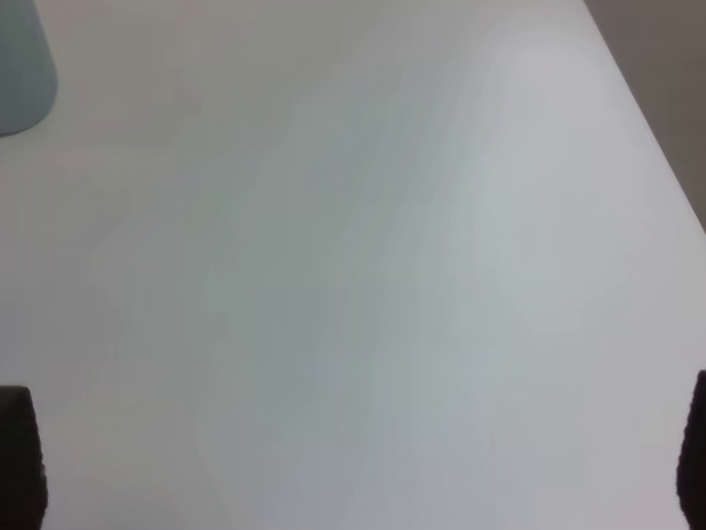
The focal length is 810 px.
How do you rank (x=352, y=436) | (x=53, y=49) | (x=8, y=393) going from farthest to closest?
(x=53, y=49)
(x=352, y=436)
(x=8, y=393)

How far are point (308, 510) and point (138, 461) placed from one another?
0.077 metres

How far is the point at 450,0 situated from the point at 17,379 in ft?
1.278

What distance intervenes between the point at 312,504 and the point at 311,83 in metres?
0.277

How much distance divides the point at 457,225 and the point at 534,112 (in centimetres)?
11.2

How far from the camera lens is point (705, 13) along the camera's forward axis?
86.2 cm

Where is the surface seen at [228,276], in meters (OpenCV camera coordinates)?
(-0.064, 0.006, 0.417)

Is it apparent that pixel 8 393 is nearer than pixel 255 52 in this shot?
Yes

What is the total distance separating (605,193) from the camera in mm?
471

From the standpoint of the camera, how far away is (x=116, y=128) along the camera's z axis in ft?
1.573

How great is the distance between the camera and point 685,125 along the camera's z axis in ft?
3.332

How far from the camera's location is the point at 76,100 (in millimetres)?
492

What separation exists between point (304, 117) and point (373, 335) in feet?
0.533

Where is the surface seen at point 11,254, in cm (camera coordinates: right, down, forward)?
(-17.6, -0.6, 41.8)

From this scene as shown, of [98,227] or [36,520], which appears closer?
[36,520]

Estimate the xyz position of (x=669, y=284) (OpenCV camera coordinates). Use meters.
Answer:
(0.167, 0.010, 0.432)

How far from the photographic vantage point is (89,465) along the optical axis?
351 mm

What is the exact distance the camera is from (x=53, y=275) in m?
0.411

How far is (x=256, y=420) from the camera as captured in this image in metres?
0.368

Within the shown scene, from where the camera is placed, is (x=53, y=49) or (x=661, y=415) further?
(x=53, y=49)

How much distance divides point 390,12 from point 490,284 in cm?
24.1

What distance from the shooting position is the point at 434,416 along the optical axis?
1.230 feet

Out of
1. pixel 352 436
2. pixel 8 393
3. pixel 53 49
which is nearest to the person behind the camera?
pixel 8 393
